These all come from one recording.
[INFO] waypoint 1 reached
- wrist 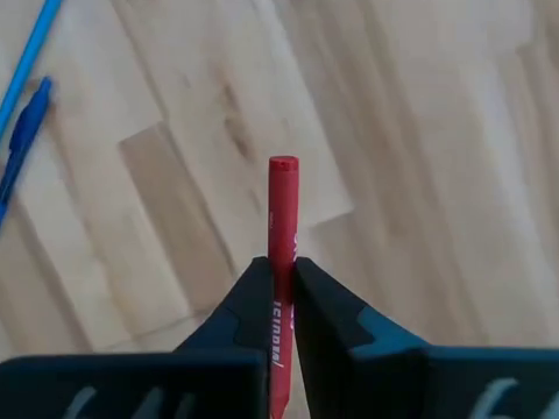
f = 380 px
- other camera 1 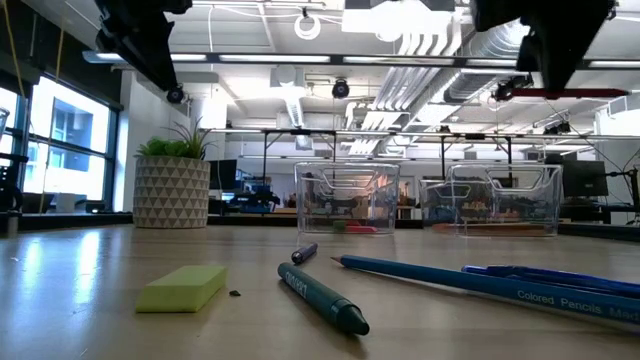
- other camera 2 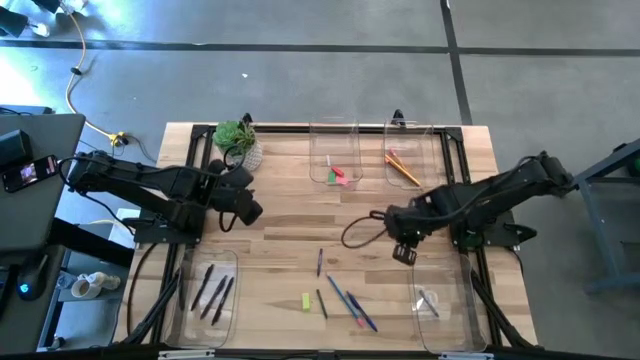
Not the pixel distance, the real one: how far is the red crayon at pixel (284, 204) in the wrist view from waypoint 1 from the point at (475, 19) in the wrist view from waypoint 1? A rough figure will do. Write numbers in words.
two hundred six millimetres
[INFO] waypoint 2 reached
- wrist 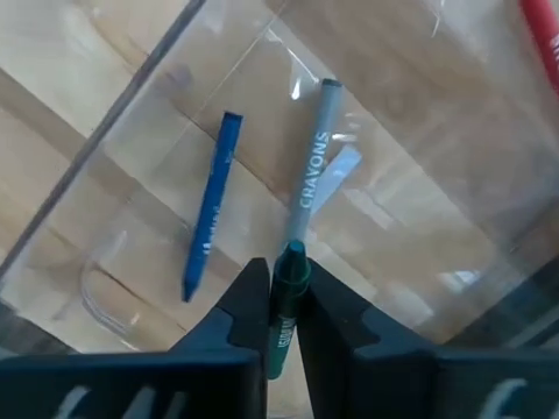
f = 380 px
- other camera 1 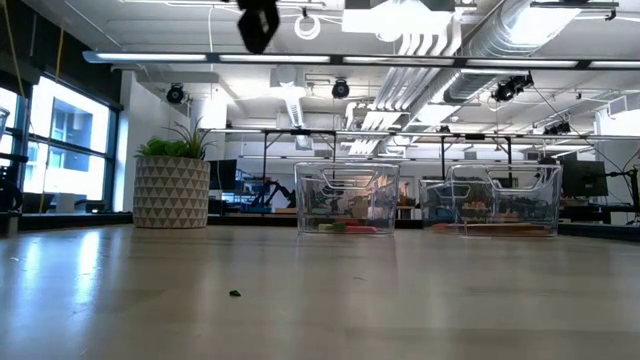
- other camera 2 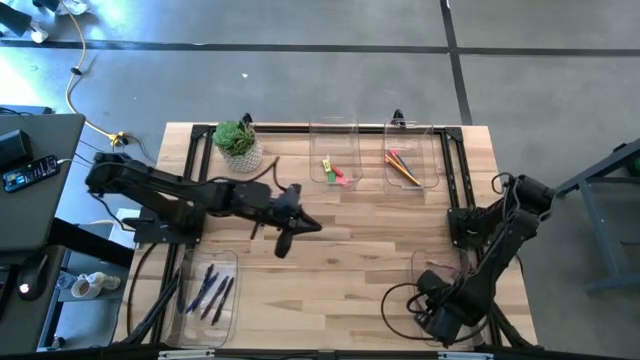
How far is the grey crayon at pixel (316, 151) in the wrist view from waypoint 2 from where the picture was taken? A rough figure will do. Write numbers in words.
one hundred fifty-nine millimetres
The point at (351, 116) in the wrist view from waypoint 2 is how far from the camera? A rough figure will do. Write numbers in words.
one hundred sixty-one millimetres
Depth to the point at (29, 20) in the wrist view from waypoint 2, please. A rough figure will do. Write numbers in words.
one hundred thirty-seven millimetres
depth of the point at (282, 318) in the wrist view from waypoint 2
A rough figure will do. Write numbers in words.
ninety-four millimetres
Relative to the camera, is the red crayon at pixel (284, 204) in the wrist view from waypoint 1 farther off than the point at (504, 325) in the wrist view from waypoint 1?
no
